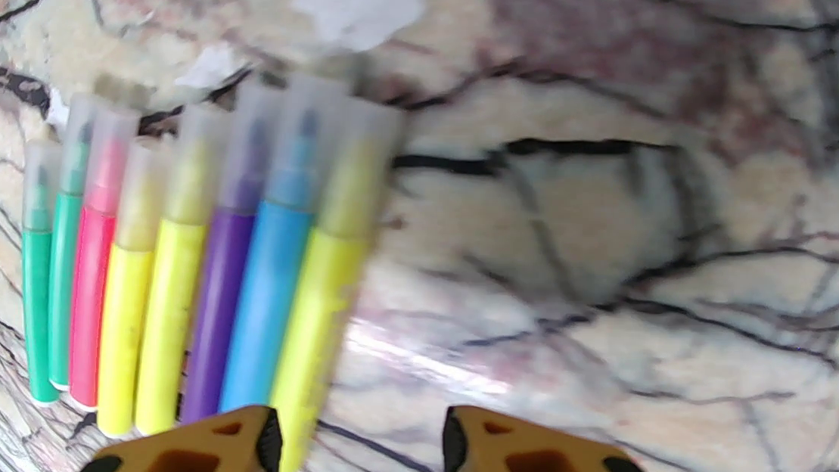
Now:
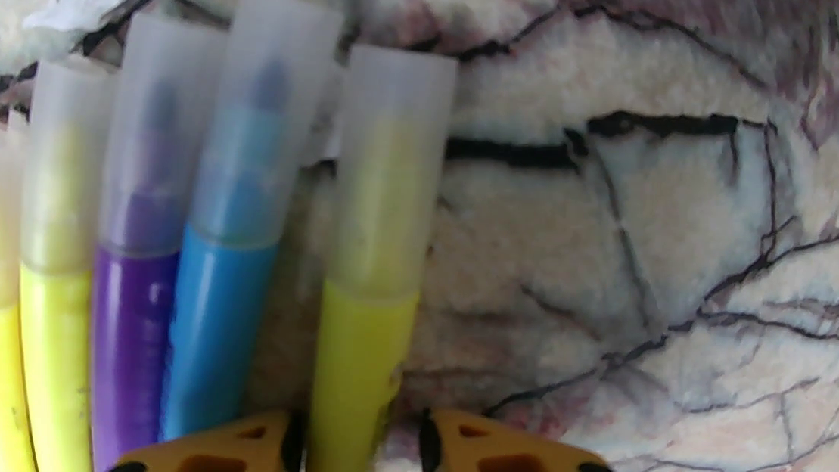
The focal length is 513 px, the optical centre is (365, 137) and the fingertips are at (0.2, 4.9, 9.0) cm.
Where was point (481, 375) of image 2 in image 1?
[443, 319]
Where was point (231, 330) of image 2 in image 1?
[282, 260]
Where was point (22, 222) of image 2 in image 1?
[166, 194]
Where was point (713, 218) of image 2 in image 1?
[621, 219]
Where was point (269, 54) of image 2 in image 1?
[308, 106]
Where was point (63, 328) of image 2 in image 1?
[184, 258]
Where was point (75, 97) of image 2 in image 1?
[207, 126]
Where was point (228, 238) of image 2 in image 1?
[284, 203]
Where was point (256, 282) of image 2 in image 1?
[298, 232]
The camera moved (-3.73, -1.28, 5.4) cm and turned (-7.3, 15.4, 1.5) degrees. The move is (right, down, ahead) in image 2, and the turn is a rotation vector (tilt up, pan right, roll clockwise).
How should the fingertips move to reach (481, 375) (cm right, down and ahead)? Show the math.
Match in image 1: (443, 319)
Lens distortion: small
With the camera's turn undone = (443, 319) rotated by (7.3, -15.4, -1.5) degrees = (307, 247)
Shift in x = 307 − 481 = -174 px
Pixels from centre = 307 − 365 = -58 px
Depth = (focal length × move right − pixels from centre × move ahead) / shift = (513 × (-3.73) − (-58) × 5.4) / (-174) = (-1913.49 − (-313.2)) / (-174) = -1600.29 / (-174) = 9.2 cm
Right of the camera ≈ 2.3 cm
Down from the camera ≈ 4.8 cm
Offset = (right, down, depth) − fingertips = (2.3, 4.8, 9.2) − (0.2, 4.9, 9.0) = (2.1, -0.1, 0.2) cm
Would the fingertips close on that exact spot? maybe
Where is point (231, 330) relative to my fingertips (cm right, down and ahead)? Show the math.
Match in image 1: (282, 260)
Lens distortion: too large to triangulate
Depth by eye ≈ 7.3 cm
Right of the camera ≈ -2.1 cm
Down from the camera ≈ 3.0 cm
Offset = (right, down, depth) − fingertips = (-2.1, 3.0, 7.3) − (0.2, 4.9, 9.0) = (-2.3, -1.9, -1.7) cm
Would the fingertips close on that exact spot? no
